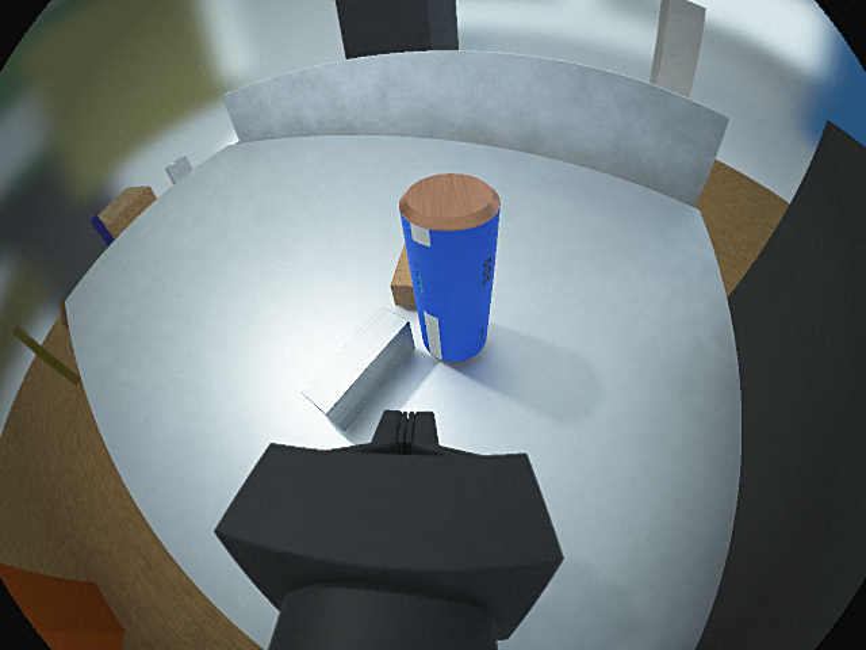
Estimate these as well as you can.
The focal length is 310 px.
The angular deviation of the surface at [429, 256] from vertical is 0°.
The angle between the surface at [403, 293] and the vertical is 1°.
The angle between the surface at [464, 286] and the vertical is 0°.
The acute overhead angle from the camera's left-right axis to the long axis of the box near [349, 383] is 54°.
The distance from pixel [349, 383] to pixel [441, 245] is 11 cm.
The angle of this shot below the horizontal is 54°.
